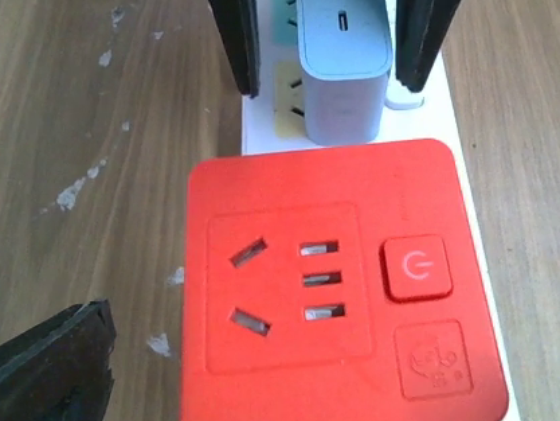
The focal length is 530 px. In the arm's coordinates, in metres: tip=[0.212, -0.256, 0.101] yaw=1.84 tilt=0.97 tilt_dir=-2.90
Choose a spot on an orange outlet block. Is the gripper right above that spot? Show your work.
Orange outlet block: pixel (340, 331)
Where the gripper would land: (349, 337)
Error right in the image ≈ -0.001 m
Error up in the image ≈ 0.001 m
Image right, in the arm's axes = (cos(yaw), sin(yaw)) = (cos(1.84), sin(1.84)) = (-0.266, 0.964)
Image up, in the arm's axes = (-sin(yaw), cos(yaw)) = (-0.964, -0.266)
Move = error right × image right + error up × image up = -0.001 × (-0.266, 0.964) + 0.001 × (-0.964, -0.266) = (-0.001, -0.001) m
Goal = tip + move = (0.212, -0.256) + (-0.001, -0.001) = (0.211, -0.257) m
Distance to move = √((-0.001)² + (-0.001)²) = 0.001 m
Lined up (within 0.02 m)? 0.001 < 0.02, so yes
